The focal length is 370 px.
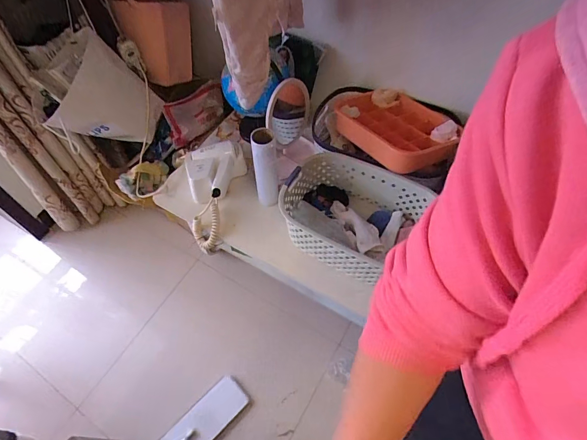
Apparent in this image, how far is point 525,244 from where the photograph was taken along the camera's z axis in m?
0.200

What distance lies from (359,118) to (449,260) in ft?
2.577

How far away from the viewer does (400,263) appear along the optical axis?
0.319 metres

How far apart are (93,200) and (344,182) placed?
1.007 metres

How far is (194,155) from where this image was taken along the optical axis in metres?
1.031

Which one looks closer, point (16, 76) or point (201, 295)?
point (16, 76)

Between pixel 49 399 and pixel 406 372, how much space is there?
4.868ft

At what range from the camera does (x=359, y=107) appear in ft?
3.431

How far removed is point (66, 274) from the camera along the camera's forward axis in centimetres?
219.7

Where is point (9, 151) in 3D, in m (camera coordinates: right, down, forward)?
(-0.859, -0.206, 1.048)

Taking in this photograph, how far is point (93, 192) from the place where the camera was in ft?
4.573

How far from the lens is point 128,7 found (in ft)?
3.301

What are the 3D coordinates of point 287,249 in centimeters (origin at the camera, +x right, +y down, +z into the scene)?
(-1.7, 8.1, 103.1)

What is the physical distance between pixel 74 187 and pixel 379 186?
108.3 cm

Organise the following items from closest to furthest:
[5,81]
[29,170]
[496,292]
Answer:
1. [496,292]
2. [5,81]
3. [29,170]

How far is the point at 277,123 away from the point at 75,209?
34.60 inches

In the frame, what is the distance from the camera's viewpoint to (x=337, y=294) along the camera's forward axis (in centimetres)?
94.4

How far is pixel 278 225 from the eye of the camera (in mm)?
1075

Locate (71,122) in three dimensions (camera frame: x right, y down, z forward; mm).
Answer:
(-642, -281, 1011)

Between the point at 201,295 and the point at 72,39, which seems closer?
the point at 72,39

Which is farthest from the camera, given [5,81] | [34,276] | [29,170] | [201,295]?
[34,276]

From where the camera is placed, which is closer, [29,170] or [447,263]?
[447,263]

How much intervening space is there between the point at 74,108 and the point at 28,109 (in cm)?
17.5
